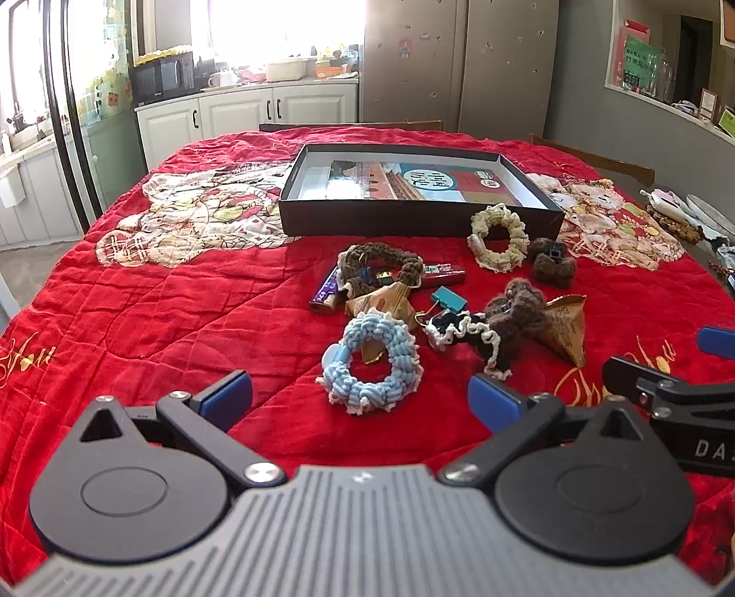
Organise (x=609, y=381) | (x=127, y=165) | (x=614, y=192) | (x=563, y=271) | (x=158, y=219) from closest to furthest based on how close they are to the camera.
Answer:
(x=609, y=381)
(x=563, y=271)
(x=158, y=219)
(x=614, y=192)
(x=127, y=165)

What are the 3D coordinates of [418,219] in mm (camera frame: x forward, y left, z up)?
(347, -56, 75)

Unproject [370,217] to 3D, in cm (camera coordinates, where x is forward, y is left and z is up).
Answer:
(34.5, -0.7, 7.6)

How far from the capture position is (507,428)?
76mm

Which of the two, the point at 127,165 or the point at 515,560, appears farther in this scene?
the point at 127,165

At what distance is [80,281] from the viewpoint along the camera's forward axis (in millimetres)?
288

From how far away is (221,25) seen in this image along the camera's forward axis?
64.28 inches

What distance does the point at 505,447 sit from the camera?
0.07 metres

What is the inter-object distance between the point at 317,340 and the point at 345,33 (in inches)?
88.01

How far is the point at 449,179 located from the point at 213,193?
349mm

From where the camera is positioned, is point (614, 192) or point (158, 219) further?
point (614, 192)

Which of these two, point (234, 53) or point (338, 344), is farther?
point (234, 53)

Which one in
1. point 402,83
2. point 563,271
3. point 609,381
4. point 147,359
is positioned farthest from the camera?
point 402,83

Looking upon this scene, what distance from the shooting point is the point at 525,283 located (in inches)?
9.70

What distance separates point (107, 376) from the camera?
20.5 centimetres

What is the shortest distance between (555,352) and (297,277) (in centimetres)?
22.8

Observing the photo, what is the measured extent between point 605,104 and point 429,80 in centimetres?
79.9

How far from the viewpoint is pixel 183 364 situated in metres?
0.22

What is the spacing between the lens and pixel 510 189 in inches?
18.22

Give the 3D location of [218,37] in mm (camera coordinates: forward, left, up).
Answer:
(1688, 986, 1730)

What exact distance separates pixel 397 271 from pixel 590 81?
1.54 meters

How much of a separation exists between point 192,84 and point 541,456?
2.16 metres

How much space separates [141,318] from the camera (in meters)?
0.26
